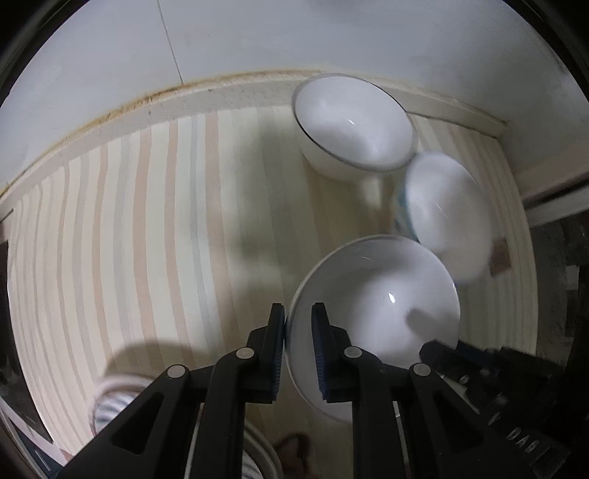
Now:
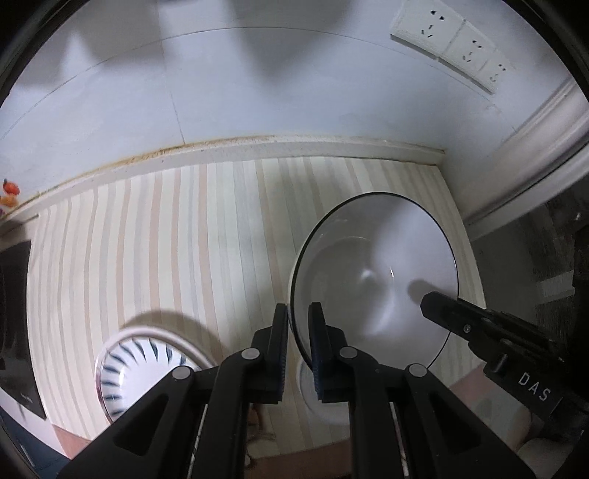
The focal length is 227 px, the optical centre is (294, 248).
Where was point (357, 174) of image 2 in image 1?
[425, 137]
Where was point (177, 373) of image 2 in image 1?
on the gripper
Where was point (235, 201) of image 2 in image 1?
[264, 165]
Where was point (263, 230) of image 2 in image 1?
[312, 211]
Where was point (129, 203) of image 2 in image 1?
[106, 178]
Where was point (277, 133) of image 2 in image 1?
[325, 68]
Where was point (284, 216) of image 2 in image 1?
[341, 189]
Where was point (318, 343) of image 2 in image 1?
on the gripper
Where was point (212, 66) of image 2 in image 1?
out of view
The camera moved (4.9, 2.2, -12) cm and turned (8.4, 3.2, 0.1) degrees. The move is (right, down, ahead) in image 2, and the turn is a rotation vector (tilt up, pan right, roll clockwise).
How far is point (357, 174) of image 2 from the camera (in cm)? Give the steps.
In image 1: (425, 137)
Lens distortion: too large to triangulate
Depth by eye: about 39.3 cm
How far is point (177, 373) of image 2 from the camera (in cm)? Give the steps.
In image 1: it moves with the camera, so can't triangulate
Depth by eye: about 6.3 cm
